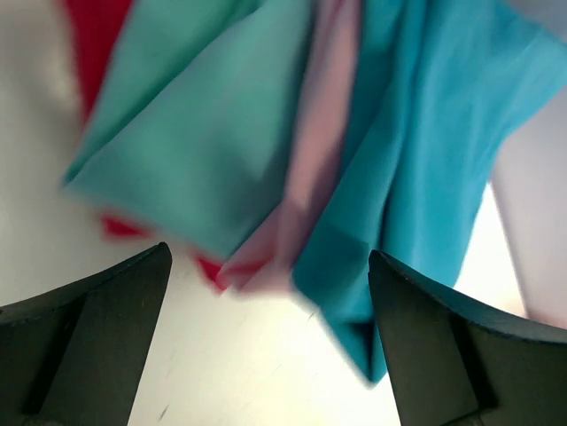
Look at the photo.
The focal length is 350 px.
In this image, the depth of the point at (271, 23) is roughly 6 in.
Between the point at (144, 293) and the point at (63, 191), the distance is 4 in.
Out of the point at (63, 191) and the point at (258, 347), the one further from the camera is the point at (258, 347).
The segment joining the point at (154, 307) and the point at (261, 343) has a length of 7 in.
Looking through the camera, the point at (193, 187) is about 7 in away.
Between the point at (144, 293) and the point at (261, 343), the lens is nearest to the point at (144, 293).
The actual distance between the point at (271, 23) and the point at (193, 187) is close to 3 in.
